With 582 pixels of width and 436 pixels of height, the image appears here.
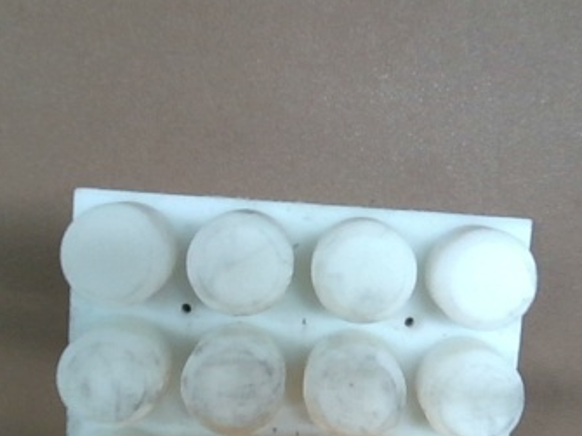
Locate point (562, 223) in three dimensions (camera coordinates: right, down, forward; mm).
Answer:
(78, 2, 191)

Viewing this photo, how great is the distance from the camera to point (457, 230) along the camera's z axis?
183 millimetres

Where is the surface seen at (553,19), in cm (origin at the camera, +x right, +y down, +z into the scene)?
(7.4, -5.6, 18.8)

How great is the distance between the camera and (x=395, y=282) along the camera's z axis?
0.564 ft

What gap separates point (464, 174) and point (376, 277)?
43 millimetres

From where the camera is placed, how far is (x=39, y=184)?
192 millimetres

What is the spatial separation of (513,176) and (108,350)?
12.1 centimetres

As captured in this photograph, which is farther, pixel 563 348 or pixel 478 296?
pixel 563 348

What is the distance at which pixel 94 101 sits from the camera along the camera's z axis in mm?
191

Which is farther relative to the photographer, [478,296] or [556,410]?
[556,410]

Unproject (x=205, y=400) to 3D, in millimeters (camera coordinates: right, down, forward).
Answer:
(-22, 47, 174)

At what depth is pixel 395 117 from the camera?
19.0 centimetres

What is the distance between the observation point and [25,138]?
0.191 m

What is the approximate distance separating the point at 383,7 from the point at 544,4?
0.045 meters

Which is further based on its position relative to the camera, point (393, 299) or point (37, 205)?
point (37, 205)

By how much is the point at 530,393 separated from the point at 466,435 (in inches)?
1.30

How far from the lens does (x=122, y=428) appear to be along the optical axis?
183 mm

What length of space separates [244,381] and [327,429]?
2.6cm

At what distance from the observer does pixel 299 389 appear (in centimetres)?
18.3

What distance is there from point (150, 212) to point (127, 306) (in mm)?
28

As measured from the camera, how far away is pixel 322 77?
19.0 cm
